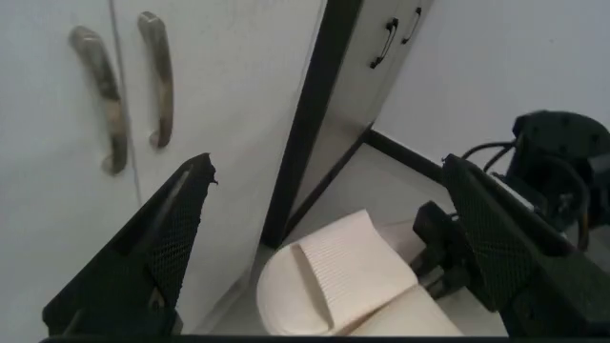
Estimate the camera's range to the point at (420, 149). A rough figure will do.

Somewhere near 5 feet.

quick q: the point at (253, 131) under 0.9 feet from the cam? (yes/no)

No.

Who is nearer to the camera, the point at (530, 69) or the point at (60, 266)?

That would be the point at (60, 266).

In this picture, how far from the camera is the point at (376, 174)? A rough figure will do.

Estimated at 5 feet.

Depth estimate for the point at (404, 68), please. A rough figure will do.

Close to 5 feet.

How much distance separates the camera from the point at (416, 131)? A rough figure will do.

5 feet, roughly.

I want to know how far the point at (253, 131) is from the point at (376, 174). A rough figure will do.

~4 feet

